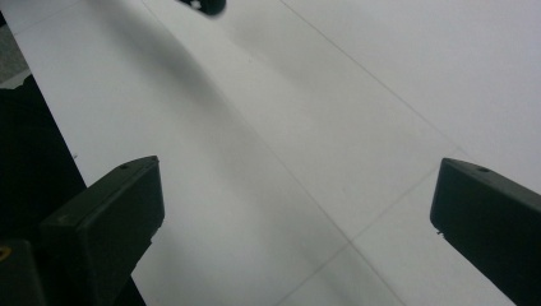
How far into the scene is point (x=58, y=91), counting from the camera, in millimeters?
~214 mm

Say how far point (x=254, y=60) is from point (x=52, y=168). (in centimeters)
~16.5 cm

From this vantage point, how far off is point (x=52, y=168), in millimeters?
~195 mm

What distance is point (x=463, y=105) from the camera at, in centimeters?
~18.5 cm

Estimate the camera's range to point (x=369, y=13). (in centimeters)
~22.3 cm

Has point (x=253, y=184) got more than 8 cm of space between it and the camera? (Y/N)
Y

